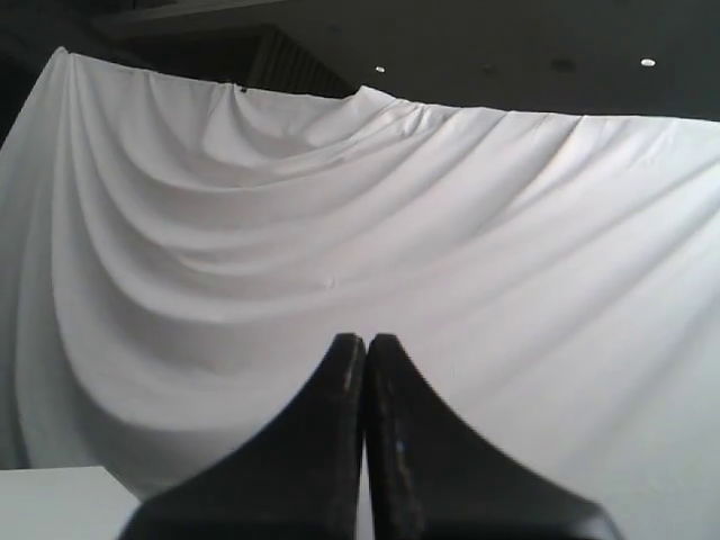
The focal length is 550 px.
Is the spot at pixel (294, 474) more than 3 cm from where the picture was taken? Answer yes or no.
yes

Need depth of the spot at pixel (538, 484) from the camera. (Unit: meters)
About 0.063 m from the camera.

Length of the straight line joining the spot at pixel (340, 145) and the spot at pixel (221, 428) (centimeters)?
About 67.9 cm apart.

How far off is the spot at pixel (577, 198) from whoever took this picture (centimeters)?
Around 100.3 cm.

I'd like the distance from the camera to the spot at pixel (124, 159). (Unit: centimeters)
Looks like 160.3 cm.

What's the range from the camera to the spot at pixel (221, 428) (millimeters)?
Roughly 1195 mm.

